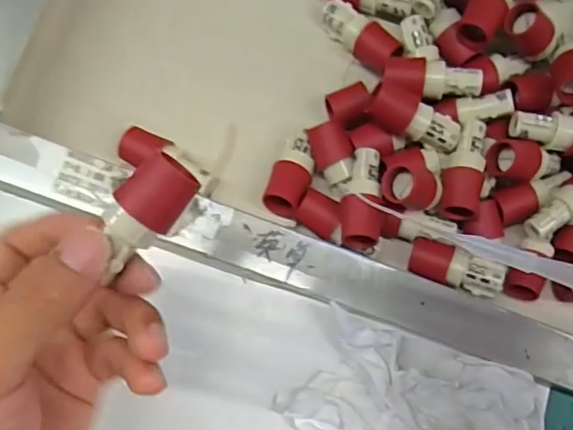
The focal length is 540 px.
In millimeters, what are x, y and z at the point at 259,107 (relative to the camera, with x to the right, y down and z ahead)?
(-15, -64, 338)

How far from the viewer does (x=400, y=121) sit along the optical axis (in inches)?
11.55

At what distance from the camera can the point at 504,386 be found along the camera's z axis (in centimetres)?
27.1

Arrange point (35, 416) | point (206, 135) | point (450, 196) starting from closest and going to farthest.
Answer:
point (35, 416)
point (450, 196)
point (206, 135)

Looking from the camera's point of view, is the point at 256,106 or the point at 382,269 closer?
the point at 382,269

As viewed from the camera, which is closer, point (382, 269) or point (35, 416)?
point (35, 416)

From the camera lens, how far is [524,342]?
278 millimetres

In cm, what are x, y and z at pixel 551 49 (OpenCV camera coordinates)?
(15.8, -9.8, 31.6)

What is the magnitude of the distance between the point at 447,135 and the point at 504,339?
0.118 m

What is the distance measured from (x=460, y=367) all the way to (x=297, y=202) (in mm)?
130

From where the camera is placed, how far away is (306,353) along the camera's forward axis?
30.6 centimetres

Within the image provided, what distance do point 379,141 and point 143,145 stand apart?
130 millimetres

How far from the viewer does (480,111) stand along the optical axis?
0.300 metres

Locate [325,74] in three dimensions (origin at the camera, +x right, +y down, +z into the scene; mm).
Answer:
(25, -85, 338)

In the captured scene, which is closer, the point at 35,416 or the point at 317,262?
the point at 35,416

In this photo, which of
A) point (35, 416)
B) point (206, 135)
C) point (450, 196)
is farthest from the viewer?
point (206, 135)

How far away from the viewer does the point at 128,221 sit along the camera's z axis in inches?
7.72

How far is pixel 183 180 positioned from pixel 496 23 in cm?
20.8

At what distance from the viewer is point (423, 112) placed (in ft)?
0.958

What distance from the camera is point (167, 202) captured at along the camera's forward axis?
198 mm

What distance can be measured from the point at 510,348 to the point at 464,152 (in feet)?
0.366

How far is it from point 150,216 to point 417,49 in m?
0.201

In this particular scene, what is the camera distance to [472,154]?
290 millimetres
